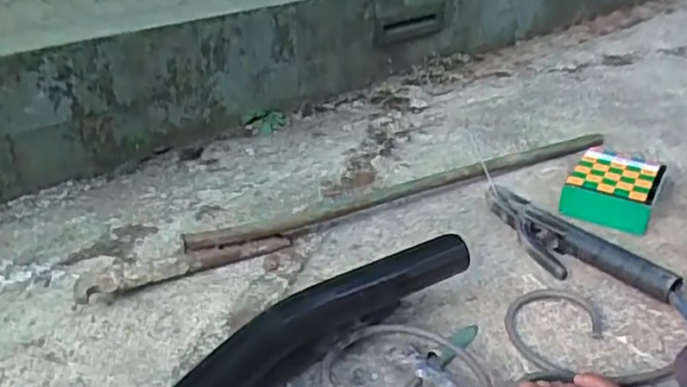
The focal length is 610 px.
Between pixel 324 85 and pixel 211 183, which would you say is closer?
pixel 211 183

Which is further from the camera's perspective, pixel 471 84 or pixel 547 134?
pixel 471 84

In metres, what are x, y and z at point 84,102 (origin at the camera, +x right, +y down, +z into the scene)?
(-0.382, -0.134, 0.903)

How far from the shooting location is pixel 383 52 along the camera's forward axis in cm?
134.1

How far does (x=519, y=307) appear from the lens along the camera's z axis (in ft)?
2.253

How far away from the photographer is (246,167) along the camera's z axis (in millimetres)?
995

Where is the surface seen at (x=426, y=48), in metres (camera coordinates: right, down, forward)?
(0.192, -0.333, 1.411)

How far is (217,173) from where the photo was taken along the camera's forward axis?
98.4 cm

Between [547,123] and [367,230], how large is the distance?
0.541 m

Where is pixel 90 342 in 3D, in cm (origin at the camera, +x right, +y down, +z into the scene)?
(-26.6, 15.7, 64.5)

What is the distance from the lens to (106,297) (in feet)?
2.273

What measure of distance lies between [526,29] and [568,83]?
34.6cm

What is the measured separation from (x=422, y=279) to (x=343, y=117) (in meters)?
0.616

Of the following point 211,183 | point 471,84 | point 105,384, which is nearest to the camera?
point 105,384

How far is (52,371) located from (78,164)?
41.6 cm

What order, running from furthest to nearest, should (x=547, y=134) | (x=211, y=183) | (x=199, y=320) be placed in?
1. (x=547, y=134)
2. (x=211, y=183)
3. (x=199, y=320)

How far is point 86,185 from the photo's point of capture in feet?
3.087

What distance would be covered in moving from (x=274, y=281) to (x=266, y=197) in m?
0.210

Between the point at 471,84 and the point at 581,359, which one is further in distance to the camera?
the point at 471,84

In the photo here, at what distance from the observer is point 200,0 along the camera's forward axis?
1.071 m

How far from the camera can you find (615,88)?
4.518 ft

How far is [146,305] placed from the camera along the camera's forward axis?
695 millimetres

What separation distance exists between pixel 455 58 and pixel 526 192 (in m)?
0.618
